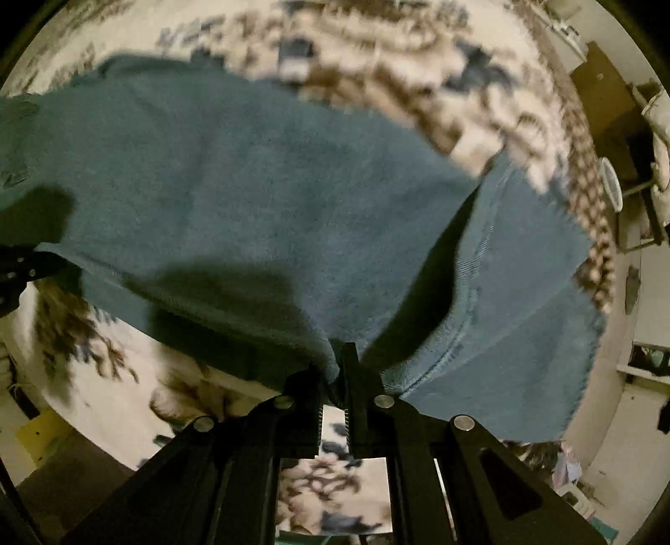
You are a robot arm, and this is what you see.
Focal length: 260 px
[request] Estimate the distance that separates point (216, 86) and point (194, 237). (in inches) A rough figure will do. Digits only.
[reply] 3
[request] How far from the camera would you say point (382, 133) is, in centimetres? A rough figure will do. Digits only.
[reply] 10
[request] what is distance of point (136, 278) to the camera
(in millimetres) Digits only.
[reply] 93
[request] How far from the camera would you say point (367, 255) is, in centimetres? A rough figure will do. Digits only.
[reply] 10
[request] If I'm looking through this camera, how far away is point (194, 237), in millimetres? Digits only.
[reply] 96
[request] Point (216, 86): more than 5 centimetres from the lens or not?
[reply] yes
